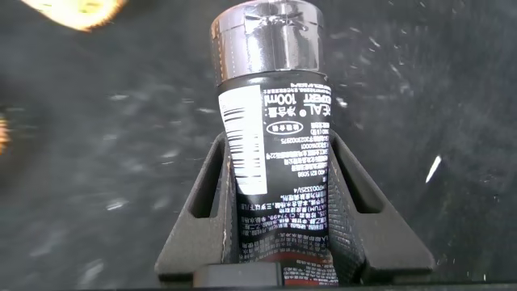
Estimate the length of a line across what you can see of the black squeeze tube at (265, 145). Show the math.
Real size ≈ 3.6 cm
Opposite edges: (230, 149), (328, 138)
Size in the image = sqrt((328 - 230)^2 + (149 - 138)^2) = 99 px
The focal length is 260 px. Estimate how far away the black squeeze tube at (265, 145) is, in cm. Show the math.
Distance from the camera = focal length * real size / size in the image = 260 * 3.6 / 99 = 9.5 cm
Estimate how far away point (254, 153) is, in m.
0.091
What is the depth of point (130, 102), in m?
0.190
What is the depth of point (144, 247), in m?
0.165
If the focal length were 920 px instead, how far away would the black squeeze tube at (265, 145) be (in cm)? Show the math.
Distance from the camera = focal length * real size / size in the image = 920 * 3.6 / 99 = 33.5 cm
